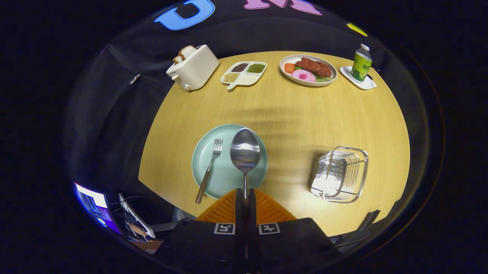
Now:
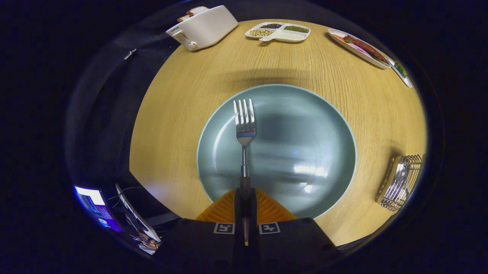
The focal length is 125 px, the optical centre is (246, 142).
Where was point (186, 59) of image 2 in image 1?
[183, 97]
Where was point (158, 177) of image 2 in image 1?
[165, 183]
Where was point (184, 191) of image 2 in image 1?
[183, 186]
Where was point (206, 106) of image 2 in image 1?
[196, 135]
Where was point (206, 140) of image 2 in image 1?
[196, 154]
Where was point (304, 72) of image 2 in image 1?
[250, 111]
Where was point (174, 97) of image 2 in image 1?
[177, 128]
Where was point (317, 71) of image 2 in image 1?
[259, 109]
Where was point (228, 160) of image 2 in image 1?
[207, 164]
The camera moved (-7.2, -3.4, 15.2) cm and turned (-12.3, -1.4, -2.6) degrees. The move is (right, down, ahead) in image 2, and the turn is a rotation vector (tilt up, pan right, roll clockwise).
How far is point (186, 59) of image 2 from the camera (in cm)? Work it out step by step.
Match in image 1: (183, 97)
Lens distortion: too large to triangulate
Depth ≈ 27.9 cm
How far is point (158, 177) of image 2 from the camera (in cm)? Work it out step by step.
Match in image 1: (165, 183)
Lens distortion: too large to triangulate
Depth ≈ 23.2 cm
